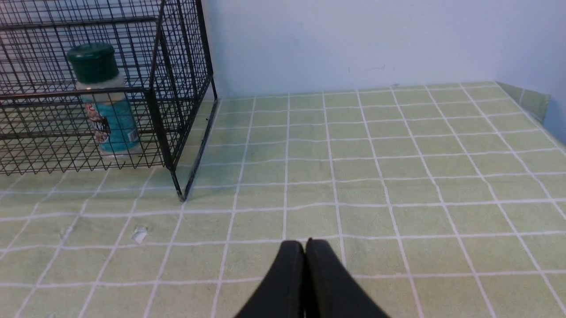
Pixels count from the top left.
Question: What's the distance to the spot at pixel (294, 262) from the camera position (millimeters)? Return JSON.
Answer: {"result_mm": 99}

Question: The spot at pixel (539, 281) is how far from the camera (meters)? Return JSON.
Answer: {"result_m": 0.294}

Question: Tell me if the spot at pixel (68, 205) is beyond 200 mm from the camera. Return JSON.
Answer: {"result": true}

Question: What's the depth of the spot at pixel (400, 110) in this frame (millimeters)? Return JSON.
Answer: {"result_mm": 523}

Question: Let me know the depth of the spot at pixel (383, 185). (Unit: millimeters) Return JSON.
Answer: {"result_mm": 396}

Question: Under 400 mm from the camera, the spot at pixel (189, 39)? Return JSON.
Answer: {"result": false}

